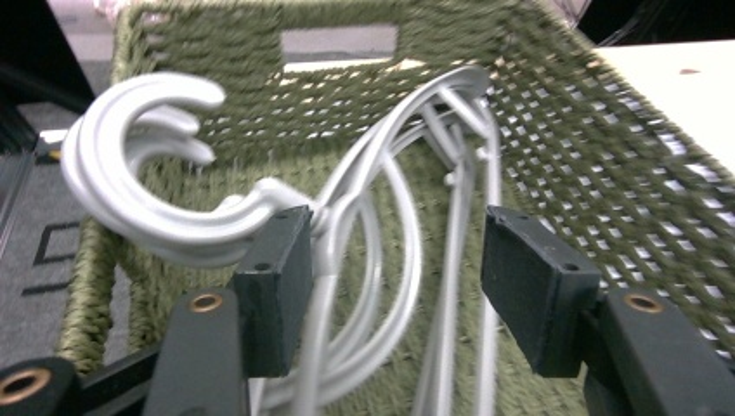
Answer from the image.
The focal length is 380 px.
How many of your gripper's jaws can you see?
Two

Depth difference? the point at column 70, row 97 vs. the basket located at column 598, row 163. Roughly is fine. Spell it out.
Eighty-three centimetres.

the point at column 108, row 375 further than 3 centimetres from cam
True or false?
True.

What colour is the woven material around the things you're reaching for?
It is olive green.

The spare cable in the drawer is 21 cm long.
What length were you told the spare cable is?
21 cm

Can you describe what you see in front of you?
I'm looking into a woven basket that holds several pale plastic hangers with curved hooks. The dark jaws of my gripper are at the bottom of the view, on either side of the hangers. There is a grey floor on the left and a light-coloured surface on the right.

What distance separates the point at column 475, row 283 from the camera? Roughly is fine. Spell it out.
Twenty-five centimetres.

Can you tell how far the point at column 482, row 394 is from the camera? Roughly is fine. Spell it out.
Nineteen centimetres.

